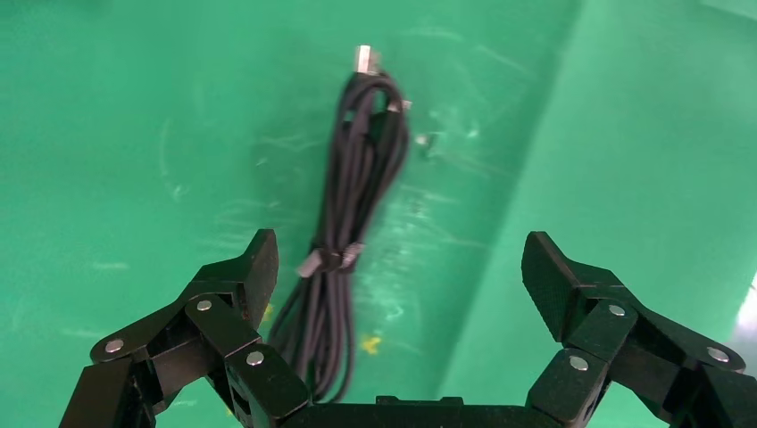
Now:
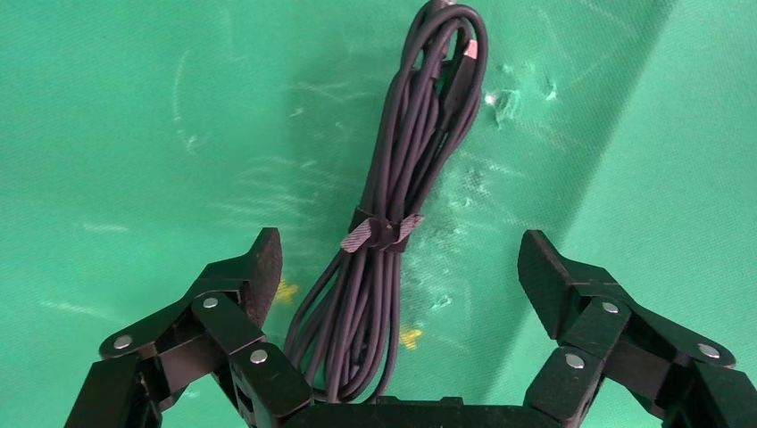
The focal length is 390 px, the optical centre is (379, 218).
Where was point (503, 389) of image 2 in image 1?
[456, 385]
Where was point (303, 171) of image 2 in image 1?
[270, 210]
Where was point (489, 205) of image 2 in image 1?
[428, 228]
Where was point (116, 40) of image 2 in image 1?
[111, 114]
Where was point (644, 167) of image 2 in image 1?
[558, 188]
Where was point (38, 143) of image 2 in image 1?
[53, 200]
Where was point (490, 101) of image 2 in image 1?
[421, 141]
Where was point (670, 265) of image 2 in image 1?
hidden
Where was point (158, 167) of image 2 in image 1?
[150, 213]
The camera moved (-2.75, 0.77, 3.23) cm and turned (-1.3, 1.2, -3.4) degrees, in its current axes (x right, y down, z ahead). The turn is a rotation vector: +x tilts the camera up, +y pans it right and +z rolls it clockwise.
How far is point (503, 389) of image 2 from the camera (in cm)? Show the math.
Same point in image 1: (456, 385)
Lens distortion: small
Without the rotation = (456, 385) rotated by (1.3, -1.2, 3.4) degrees = (437, 378)
Shift in x = 437 - 503 = -66 px
Pixels from centre = 437 - 379 = 58 px
Depth = (focal length * move right - pixels from centre * move ahead) / shift = (390 * (-2.75) - 58 * 3.23) / (-66) = (-1072.5 - 187.34) / (-66) = -1259.84 / (-66) = 19.1 cm
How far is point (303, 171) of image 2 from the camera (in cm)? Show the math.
Same point in image 1: (270, 210)
Lens distortion: small
Without the rotation = (270, 210) rotated by (1.3, -1.2, 3.4) degrees = (262, 194)
Shift in x = 262 - 303 = -41 px
Pixels from centre = 262 - 379 = -117 px
Depth = (focal length * move right - pixels from centre * move ahead) / shift = (390 * (-2.75) - (-117) * 3.23) / (-41) = (-1072.5 - (-377.91)) / (-41) = -694.59 / (-41) = 16.9 cm
